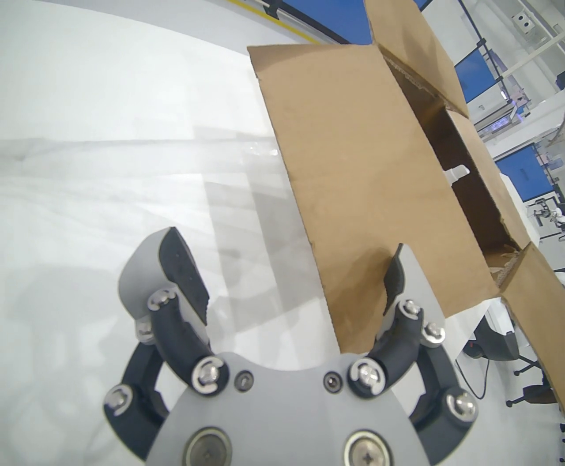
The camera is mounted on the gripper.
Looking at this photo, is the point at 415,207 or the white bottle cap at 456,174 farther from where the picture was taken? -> the white bottle cap at 456,174
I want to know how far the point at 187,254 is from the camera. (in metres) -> 0.105 metres
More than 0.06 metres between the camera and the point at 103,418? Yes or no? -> yes
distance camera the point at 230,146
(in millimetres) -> 263 millimetres
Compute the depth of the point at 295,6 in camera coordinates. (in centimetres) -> 184.4 centimetres
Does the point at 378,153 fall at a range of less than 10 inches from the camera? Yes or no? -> yes
